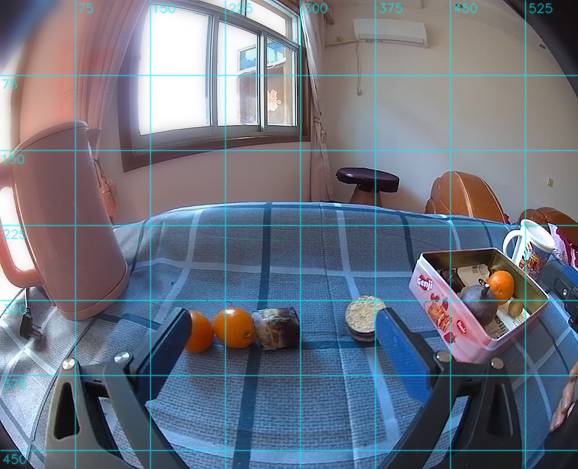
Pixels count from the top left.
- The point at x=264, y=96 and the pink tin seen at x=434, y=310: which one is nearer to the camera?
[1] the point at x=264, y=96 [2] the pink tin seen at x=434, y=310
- 2
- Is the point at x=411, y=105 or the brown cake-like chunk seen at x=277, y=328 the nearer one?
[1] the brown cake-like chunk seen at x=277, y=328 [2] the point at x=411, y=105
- 1
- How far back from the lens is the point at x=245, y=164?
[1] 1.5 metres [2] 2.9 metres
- 1
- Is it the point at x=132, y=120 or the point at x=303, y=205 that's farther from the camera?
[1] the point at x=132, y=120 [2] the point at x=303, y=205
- 1
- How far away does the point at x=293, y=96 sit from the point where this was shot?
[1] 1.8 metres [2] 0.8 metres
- 1
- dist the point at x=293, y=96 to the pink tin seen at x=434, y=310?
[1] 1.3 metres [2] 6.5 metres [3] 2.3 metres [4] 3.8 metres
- 3
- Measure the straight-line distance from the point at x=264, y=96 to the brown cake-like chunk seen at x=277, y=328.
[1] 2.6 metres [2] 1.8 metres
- 2
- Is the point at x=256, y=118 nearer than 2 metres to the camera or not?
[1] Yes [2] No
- 1
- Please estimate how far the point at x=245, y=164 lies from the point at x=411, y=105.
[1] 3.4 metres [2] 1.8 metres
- 2
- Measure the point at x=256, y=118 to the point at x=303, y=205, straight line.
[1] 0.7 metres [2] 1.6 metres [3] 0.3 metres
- 2
